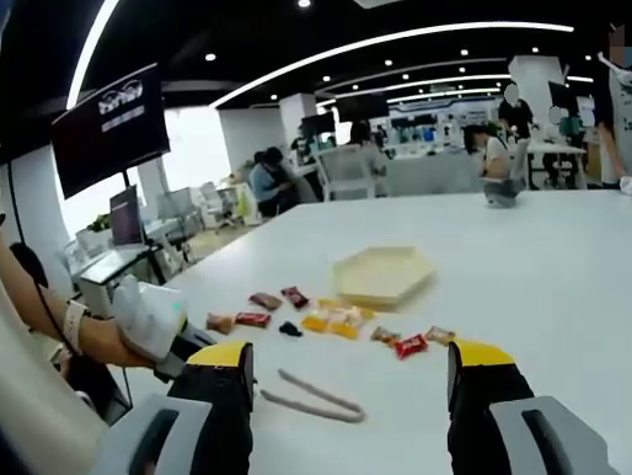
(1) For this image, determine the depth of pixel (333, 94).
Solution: approximately 555.9 centimetres
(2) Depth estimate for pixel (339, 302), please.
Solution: approximately 47.8 centimetres
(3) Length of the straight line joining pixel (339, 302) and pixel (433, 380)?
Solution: approximately 24.0 centimetres
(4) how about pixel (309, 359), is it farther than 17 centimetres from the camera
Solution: yep
